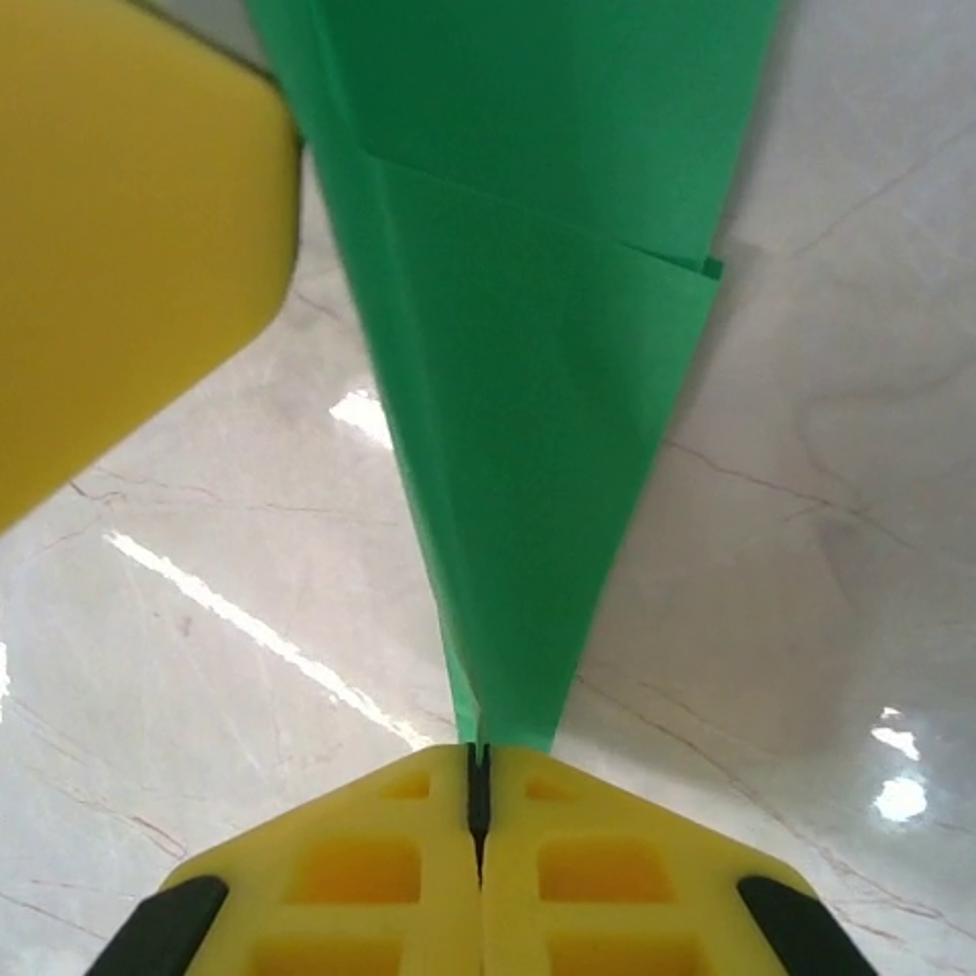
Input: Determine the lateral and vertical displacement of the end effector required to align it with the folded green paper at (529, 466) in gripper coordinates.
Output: 0.005 meters right, 0.036 meters up
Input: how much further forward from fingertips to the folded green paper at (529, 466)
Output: Approximately 0.011 meters
